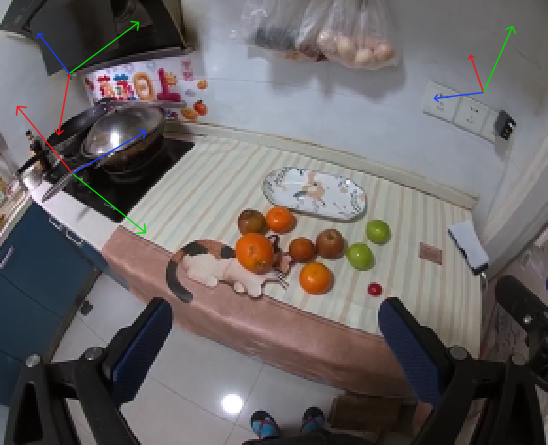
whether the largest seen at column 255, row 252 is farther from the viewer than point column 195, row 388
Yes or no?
No.
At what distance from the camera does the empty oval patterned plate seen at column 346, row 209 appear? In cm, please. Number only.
64.1
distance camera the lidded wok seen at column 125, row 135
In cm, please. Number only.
63.4
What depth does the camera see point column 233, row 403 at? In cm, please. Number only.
94.9
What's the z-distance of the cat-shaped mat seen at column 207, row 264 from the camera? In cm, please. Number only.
55.2
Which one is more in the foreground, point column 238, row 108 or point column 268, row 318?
point column 268, row 318
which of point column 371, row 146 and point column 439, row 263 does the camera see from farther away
point column 371, row 146
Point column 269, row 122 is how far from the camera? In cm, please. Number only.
77.1
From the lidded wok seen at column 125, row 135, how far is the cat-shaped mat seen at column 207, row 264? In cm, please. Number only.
47.3
